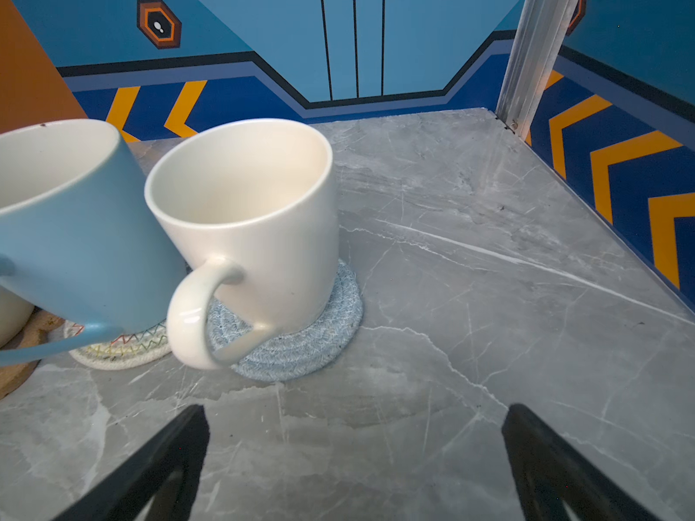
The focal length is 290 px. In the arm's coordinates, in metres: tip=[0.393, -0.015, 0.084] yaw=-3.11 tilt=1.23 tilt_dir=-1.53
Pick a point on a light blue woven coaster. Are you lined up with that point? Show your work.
Light blue woven coaster: pixel (309, 347)
Spot straight below the gripper: (362, 467)
Offset right in the image ≈ -0.031 m
Offset up in the image ≈ 0.058 m
Image right, in the arm's axes = (cos(yaw), sin(yaw)) = (cos(-3.11), sin(-3.11)) = (-1.000, -0.032)
Image up, in the arm's axes = (-sin(yaw), cos(yaw)) = (0.032, -1.000)
Move = offset right × image right + offset up × image up = -0.031 × (-1.000, -0.032) + 0.058 × (0.032, -1.000) = (0.033, -0.057) m
New position = tip + move = (0.393, -0.015) + (0.033, -0.057) = (0.426, -0.072) m
Distance to move = √(0.033² + (-0.057)²) = 0.066 m
Lined up (within 0.02 m)? 0.066 ≥ 0.02, so no
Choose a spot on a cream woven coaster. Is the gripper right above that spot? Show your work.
Cream woven coaster: pixel (124, 354)
Spot straight below the gripper: (362, 467)
Offset right in the image ≈ -0.149 m
Offset up in the image ≈ 0.058 m
Image right, in the arm's axes = (cos(yaw), sin(yaw)) = (cos(-3.11), sin(-3.11)) = (-1.000, -0.032)
Image up, in the arm's axes = (-sin(yaw), cos(yaw)) = (0.032, -1.000)
Move = offset right × image right + offset up × image up = -0.149 × (-1.000, -0.032) + 0.058 × (0.032, -1.000) = (0.151, -0.053) m
New position = tip + move = (0.393, -0.015) + (0.151, -0.053) = (0.544, -0.068) m
Distance to move = √(0.151² + (-0.053)²) = 0.160 m
Lined up (within 0.02 m)? 0.160 ≥ 0.02, so no
